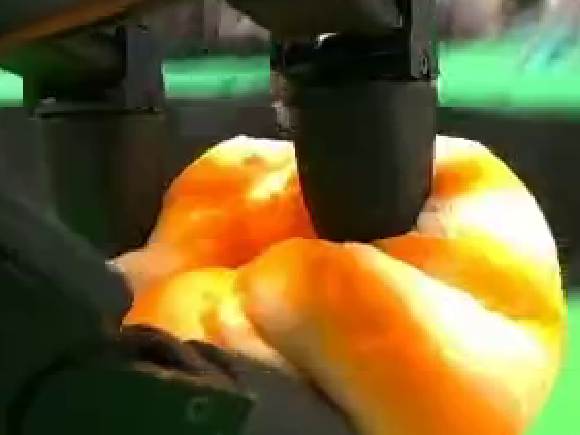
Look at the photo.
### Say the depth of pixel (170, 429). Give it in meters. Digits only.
0.093

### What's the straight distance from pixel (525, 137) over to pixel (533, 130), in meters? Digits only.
0.011

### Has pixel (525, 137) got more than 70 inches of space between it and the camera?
nope

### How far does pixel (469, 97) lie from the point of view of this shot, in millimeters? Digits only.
855

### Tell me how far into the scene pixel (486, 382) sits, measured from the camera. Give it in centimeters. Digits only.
12.0

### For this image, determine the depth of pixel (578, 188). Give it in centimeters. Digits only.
86.3

